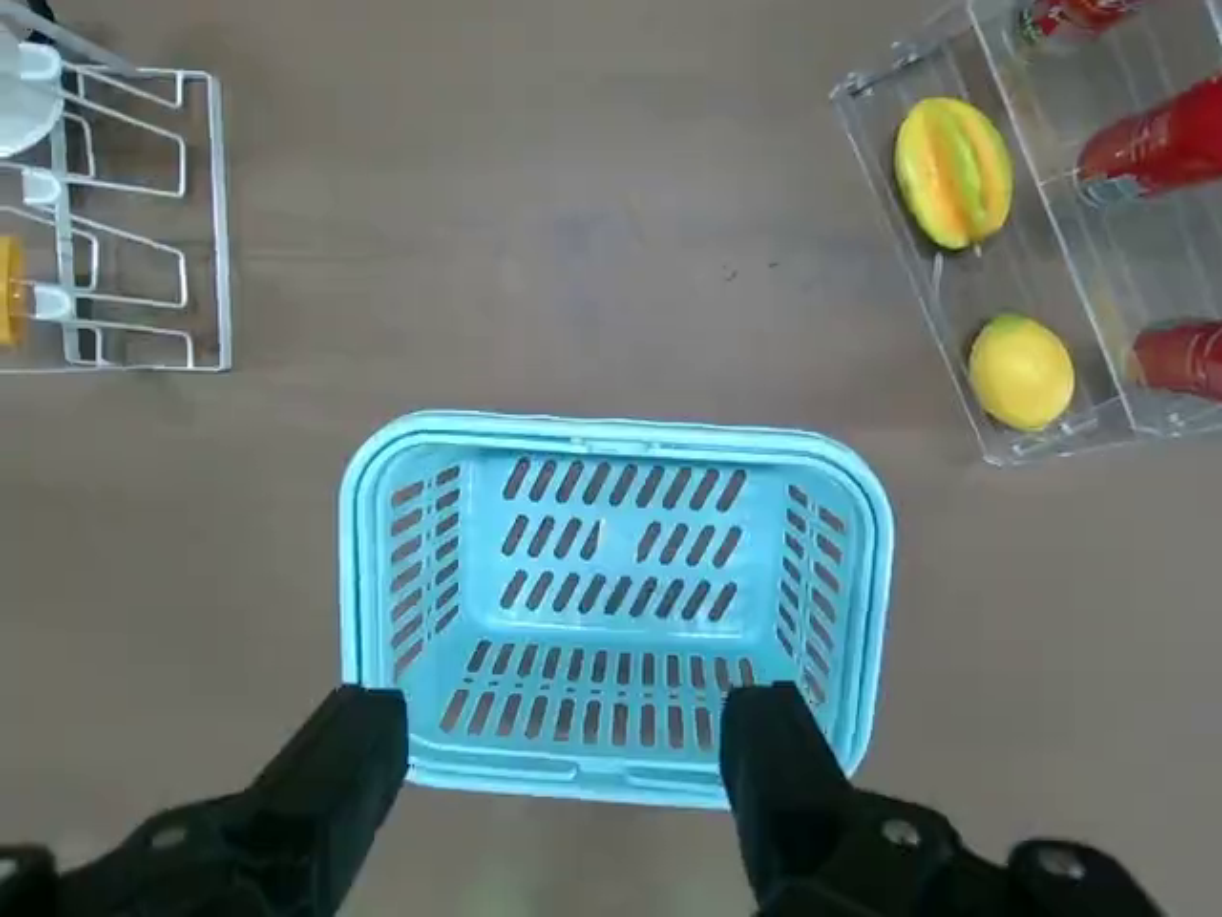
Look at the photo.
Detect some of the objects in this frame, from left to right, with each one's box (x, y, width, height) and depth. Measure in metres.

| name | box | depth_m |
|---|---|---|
| white wire dish rack | [0, 0, 233, 373] | 0.589 |
| blue plastic basket | [340, 413, 554, 395] | 0.623 |
| white wire dish rack | [831, 0, 391, 466] | 0.559 |
| yellow lemon | [894, 97, 120, 153] | 0.496 |
| yellow lemon | [968, 313, 107, 119] | 0.516 |
| red soda can | [1075, 75, 147, 129] | 0.386 |

